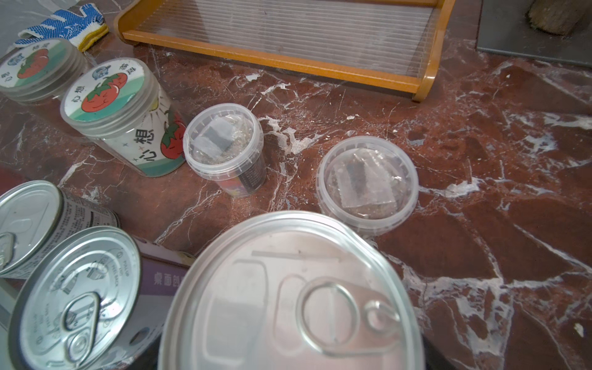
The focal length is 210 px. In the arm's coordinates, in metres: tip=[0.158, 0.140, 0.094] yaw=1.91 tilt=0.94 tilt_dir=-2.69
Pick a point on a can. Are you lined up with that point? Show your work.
Can: at (44, 213)
Spot straight below the gripper: (306, 303)
Gap right in the picture ≈ -0.208 m
Gap up in the picture ≈ 0.057 m
Picture right, in the arm's axes = (cos(yaw), sin(yaw)) = (cos(1.91), sin(1.91)) = (-0.333, 0.943)
Picture up, in the arm's axes = (-sin(yaw), cos(yaw)) = (-0.943, -0.333)
Move = gap right × picture right + gap up × picture up = -0.208 × (-0.333, 0.943) + 0.057 × (-0.943, -0.333) = (0.016, -0.215) m
Target = tip + move = (0.158, 0.140) + (0.016, -0.215) = (0.174, -0.075) m
Distance to move = √(0.016² + (-0.215)²) = 0.216 m
Lined up (within 0.02 m)? 0.216 ≥ 0.02, so no
